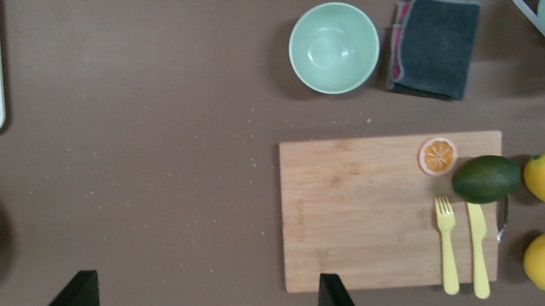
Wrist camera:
- Please say if the pale green bowl located at x=335, y=38 is on the left or right of the tool. Answer in a sentence.
- Pretty sure it's right.
- wrist cam says up or down from the gripper axis for the pale green bowl located at x=335, y=38? Answer in a sentence.
- I'd say up.
- If I'm looking through this camera, how far away is the pale green bowl located at x=335, y=38 in millimetres? Tell me briefly.
- Roughly 530 millimetres from the viewpoint.
